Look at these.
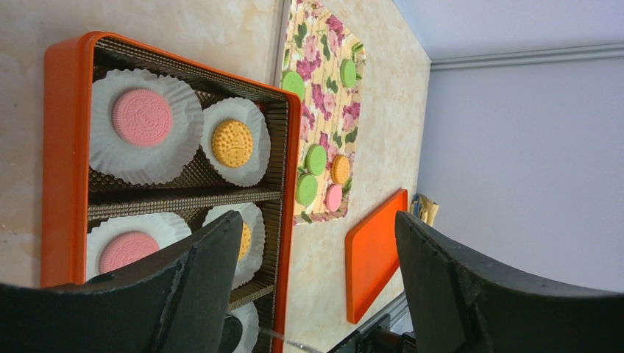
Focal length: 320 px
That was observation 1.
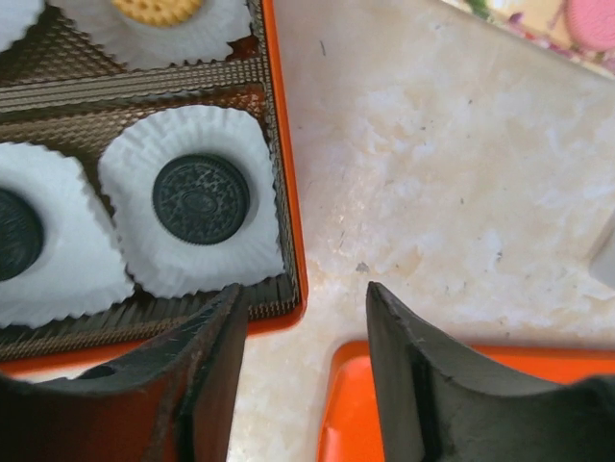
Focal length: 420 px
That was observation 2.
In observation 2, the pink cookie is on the right.
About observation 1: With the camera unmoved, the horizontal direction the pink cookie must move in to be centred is right.
